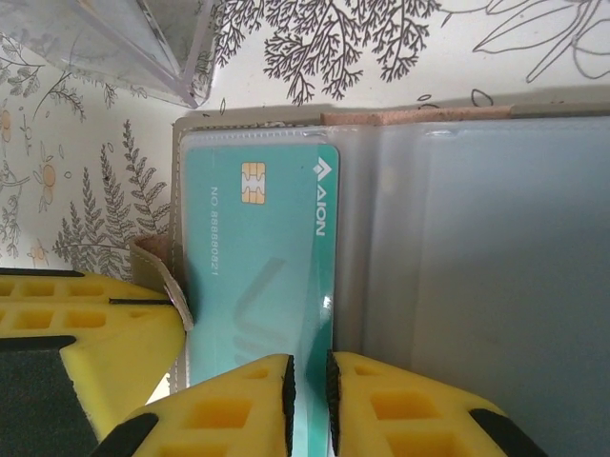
Question: Fingertips: closer than 6 cm to the teal card at (259, 204)? Format: JSON
Answer: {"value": true}

